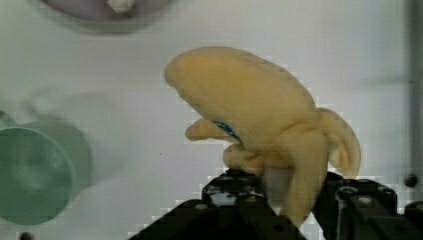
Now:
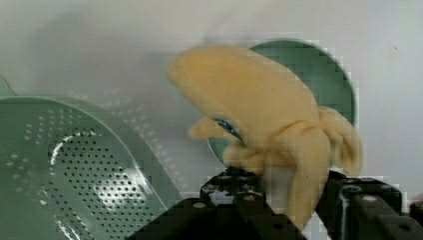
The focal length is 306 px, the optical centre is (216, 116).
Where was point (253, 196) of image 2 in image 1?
on the gripper
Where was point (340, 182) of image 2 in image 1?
on the gripper
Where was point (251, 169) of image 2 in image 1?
moved
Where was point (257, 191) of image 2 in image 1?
on the gripper
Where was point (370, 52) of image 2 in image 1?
out of view
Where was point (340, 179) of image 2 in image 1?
on the gripper
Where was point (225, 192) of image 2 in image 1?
on the gripper
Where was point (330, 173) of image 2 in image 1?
on the gripper
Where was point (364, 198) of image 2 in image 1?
on the gripper
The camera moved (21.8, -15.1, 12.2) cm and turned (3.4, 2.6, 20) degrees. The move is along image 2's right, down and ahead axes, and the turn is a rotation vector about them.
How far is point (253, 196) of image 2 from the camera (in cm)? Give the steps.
Match in image 1: it moves with the camera, so can't triangulate
Estimated depth ≈ 11.5 cm
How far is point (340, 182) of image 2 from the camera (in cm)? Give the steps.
Match in image 1: it moves with the camera, so can't triangulate
Estimated depth ≈ 13.4 cm
